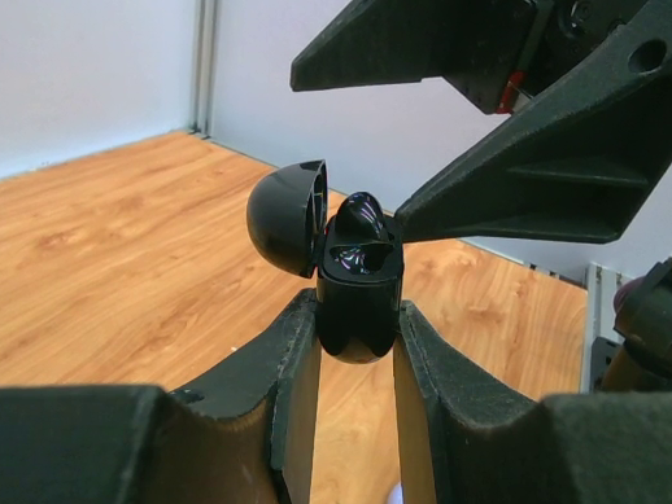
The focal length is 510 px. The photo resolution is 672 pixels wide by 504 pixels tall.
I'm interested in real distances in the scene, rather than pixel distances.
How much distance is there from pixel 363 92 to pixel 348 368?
50.1 centimetres

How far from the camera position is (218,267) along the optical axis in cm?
56.7

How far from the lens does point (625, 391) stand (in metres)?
0.471

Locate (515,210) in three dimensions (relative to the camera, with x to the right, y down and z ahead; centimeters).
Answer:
(5.8, -1.3, 16.0)

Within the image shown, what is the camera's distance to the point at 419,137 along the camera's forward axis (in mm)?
800

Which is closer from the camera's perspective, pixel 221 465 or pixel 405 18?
pixel 221 465

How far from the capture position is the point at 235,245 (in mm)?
613

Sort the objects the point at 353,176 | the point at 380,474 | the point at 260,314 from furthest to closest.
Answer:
1. the point at 353,176
2. the point at 260,314
3. the point at 380,474

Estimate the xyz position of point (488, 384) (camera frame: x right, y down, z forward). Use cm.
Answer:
(2.5, 2.2, 8.3)

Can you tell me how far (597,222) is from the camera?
0.549 ft

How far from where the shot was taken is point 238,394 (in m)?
0.077

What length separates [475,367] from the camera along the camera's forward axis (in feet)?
0.300

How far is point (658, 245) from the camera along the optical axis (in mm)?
704

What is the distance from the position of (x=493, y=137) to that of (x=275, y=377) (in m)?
0.094

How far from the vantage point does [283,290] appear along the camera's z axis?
55.4 centimetres

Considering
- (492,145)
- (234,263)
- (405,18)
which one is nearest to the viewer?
(492,145)

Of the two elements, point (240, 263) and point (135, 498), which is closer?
point (135, 498)

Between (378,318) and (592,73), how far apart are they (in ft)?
0.289

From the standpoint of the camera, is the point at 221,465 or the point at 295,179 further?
the point at 295,179

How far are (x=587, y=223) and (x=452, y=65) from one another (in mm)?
107

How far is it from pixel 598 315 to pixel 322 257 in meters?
0.617

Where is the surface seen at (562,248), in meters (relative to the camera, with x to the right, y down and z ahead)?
(0.347, -0.006, 0.758)

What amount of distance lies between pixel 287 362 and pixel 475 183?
8.1cm
